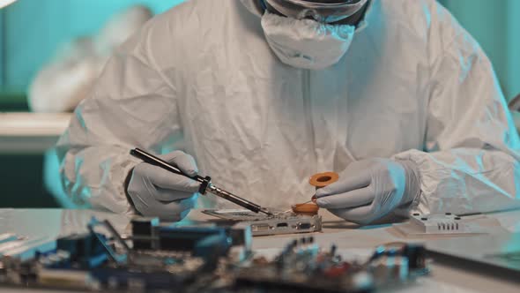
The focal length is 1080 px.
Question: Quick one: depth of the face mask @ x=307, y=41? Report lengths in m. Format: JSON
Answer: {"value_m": 1.66}

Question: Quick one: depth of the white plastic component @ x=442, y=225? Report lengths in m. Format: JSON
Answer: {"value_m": 1.45}

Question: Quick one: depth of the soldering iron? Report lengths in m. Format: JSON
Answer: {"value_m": 1.58}

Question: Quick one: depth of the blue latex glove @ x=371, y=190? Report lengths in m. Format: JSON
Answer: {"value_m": 1.58}

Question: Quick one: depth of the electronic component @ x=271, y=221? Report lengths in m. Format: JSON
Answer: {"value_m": 1.46}

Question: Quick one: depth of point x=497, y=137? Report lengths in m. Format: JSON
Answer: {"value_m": 1.81}

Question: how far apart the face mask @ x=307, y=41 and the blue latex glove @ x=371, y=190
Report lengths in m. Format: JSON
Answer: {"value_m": 0.26}

